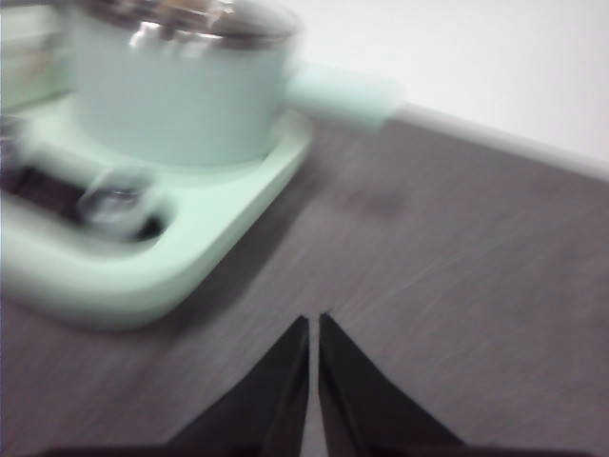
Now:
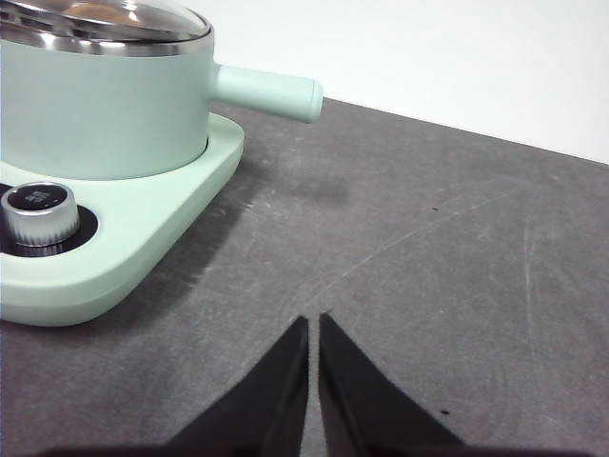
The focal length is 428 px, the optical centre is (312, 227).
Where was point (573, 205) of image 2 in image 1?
out of view
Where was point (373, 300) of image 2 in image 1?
[417, 325]
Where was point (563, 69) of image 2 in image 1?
out of view
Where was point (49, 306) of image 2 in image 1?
[118, 310]
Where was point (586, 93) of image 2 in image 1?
out of view
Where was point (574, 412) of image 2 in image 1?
out of view
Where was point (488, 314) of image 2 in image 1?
[535, 350]
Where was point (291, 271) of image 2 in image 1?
[337, 288]
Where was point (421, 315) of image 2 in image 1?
[465, 345]
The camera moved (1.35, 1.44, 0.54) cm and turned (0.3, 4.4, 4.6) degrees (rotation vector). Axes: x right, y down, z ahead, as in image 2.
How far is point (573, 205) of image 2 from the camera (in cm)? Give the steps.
Same point in image 1: out of view, so can't triangulate
Depth ≈ 52.9 cm
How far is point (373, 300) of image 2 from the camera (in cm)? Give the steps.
Same point in image 1: (417, 325)
Lens distortion: small
With the camera's turn undone = (417, 325) rotated by (-0.3, -4.4, -4.6) degrees = (390, 318)
Disparity in y = 318 - 300 = 18 px
Pixels from centre = 318 - 227 = 91 px
Depth = (focal length · move down - pixels from centre · move ahead) / disparity = (428 · 1.44 - 91 · 0.54) / 18 = (616.32 - 49.14) / 18 = 567.18 / 18 = 31.5 cm
